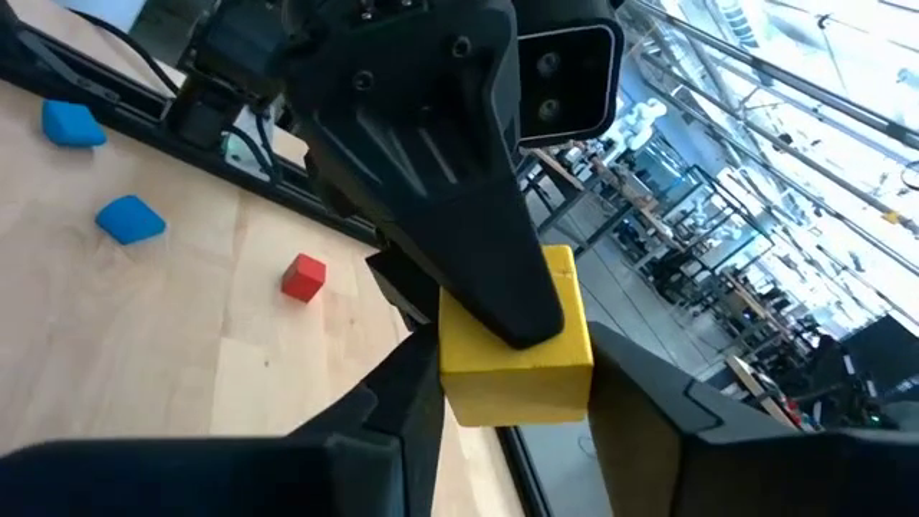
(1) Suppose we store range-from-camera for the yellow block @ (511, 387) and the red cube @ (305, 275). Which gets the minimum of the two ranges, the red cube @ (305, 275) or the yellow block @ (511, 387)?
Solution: The yellow block
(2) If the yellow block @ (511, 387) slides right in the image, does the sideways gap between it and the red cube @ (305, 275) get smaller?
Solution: No
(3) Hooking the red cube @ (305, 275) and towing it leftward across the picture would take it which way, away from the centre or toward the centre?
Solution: Away from the centre
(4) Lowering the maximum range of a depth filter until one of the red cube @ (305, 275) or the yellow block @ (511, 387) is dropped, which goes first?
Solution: The red cube
